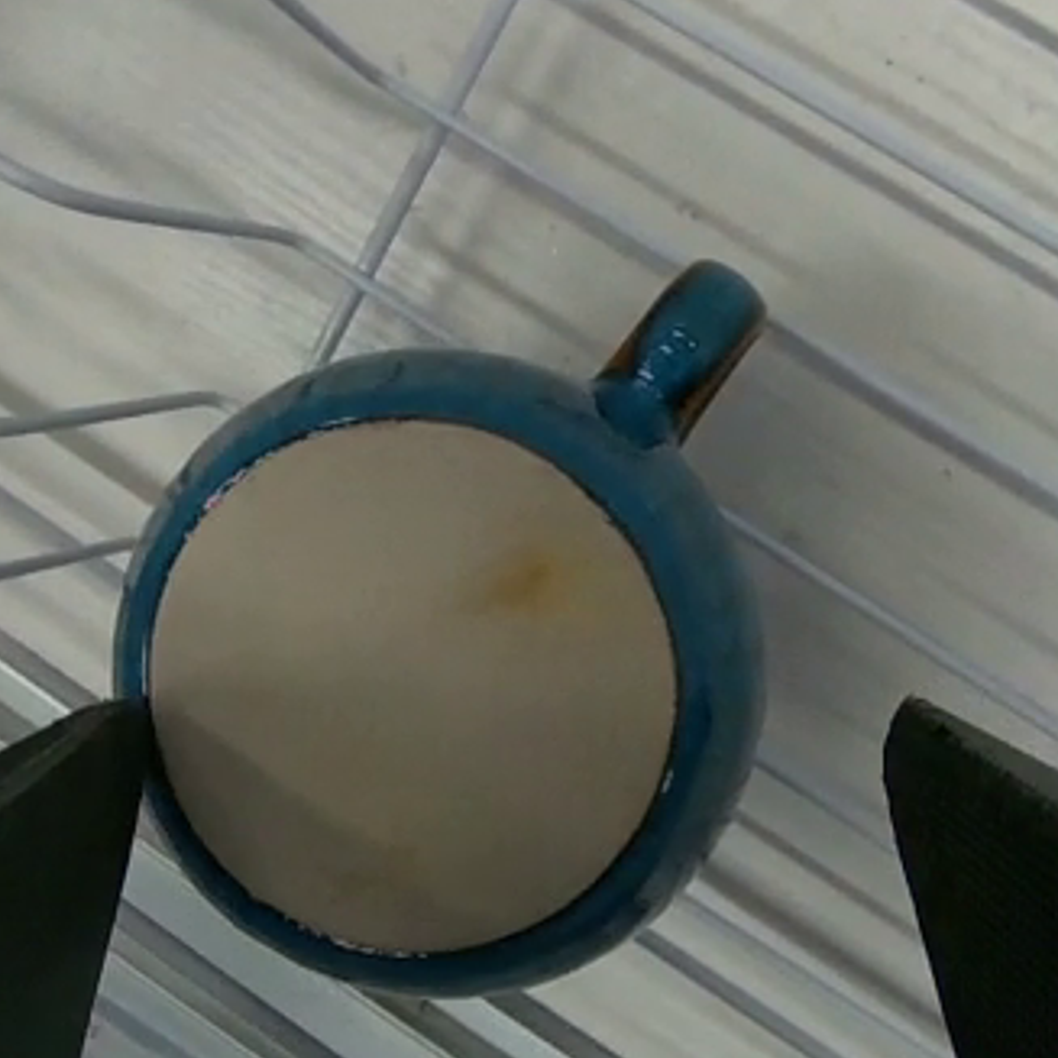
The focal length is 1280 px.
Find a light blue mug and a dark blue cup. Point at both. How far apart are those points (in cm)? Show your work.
Light blue mug: at (438, 616), depth ~ 14.6 cm
Dark blue cup: at (609, 435), depth ~ 15.2 cm
Gap across the image ~ 2.9 cm
Depth gap = 15.2 - 14.6 = 0.6 cm
Distance = sqrt(gap across the image**2 + depth gap**2) = sqrt(2.9**2 + 0.6**2) = 3.0 cm
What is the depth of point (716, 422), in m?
0.220
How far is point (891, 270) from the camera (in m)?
0.206
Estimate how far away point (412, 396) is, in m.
0.150
